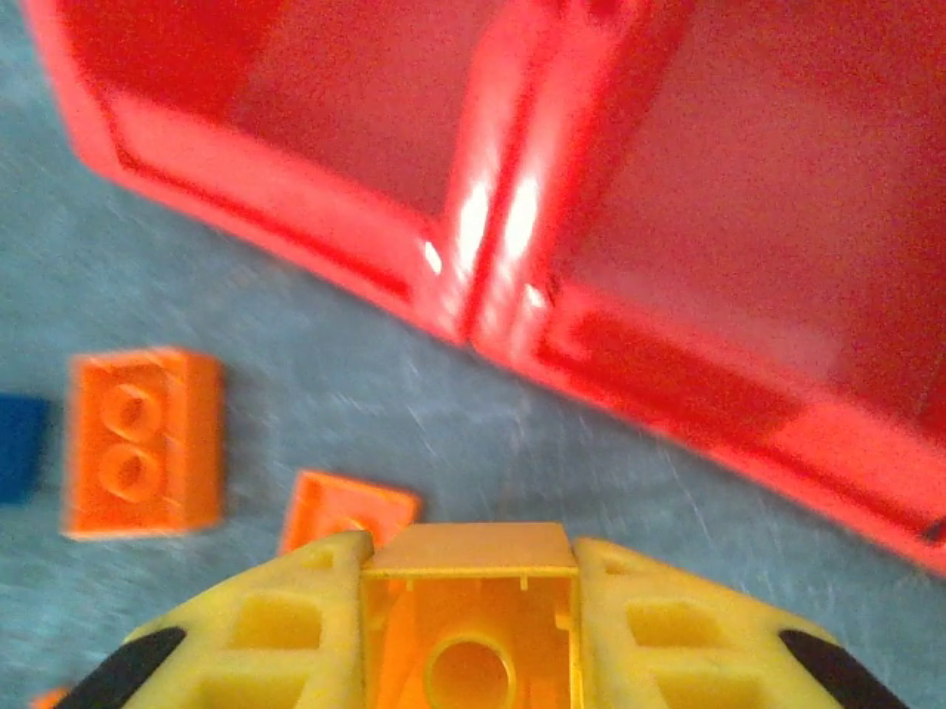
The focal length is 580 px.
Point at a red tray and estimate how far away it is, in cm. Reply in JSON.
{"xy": [488, 297], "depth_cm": 12.4}
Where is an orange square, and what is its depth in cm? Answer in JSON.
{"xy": [349, 517], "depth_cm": 15.4}
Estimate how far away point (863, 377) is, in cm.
15.2
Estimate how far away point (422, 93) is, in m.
0.180
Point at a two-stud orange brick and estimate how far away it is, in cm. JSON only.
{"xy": [142, 445], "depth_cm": 15.4}
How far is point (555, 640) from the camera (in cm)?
8.2
